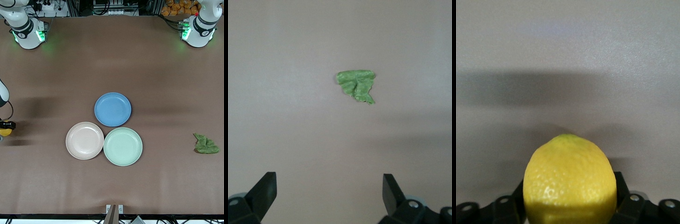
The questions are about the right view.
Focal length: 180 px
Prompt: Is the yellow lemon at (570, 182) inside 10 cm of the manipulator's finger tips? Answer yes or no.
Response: yes

